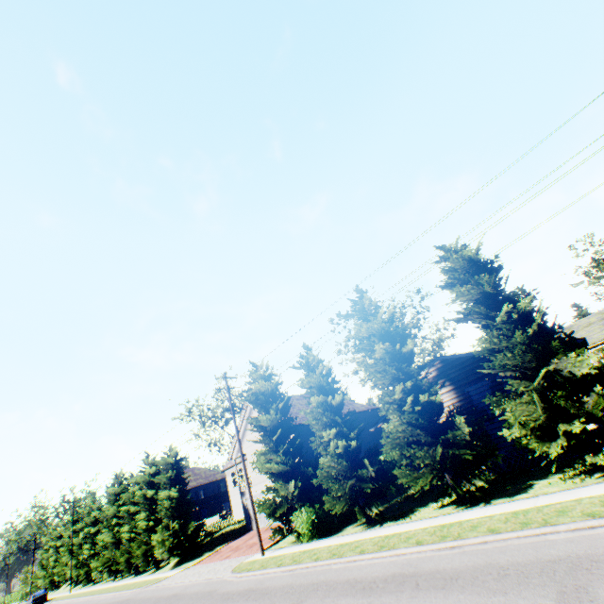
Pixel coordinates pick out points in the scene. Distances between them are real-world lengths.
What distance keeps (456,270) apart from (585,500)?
938cm

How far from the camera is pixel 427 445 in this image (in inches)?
584

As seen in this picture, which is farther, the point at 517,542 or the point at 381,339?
the point at 381,339

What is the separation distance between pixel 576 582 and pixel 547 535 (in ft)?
8.73

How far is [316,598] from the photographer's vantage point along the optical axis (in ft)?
31.4

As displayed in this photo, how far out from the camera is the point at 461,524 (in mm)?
10867

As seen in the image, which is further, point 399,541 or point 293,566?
point 293,566

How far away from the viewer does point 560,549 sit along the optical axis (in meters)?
7.12

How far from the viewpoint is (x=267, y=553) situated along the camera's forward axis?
18500mm

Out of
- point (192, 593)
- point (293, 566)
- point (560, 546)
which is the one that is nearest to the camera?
point (560, 546)

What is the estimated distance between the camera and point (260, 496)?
96.3 feet

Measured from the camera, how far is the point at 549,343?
41.3ft

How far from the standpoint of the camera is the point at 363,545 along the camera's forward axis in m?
12.7

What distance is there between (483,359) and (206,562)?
86.5 ft

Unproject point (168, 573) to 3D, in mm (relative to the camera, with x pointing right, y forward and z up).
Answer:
(-11442, 25875, -23247)

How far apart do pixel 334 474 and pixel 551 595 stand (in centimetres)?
1358

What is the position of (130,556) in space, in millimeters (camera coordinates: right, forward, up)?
(-19497, 34375, -28950)

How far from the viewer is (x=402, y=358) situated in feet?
53.3

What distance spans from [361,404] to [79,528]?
51249 mm

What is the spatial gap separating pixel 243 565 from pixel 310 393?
415 inches

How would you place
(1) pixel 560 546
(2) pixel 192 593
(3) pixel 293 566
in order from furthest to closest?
(2) pixel 192 593 > (3) pixel 293 566 > (1) pixel 560 546

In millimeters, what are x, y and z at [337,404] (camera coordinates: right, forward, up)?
(2184, 18641, -6320)

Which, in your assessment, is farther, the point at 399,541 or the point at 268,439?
the point at 268,439
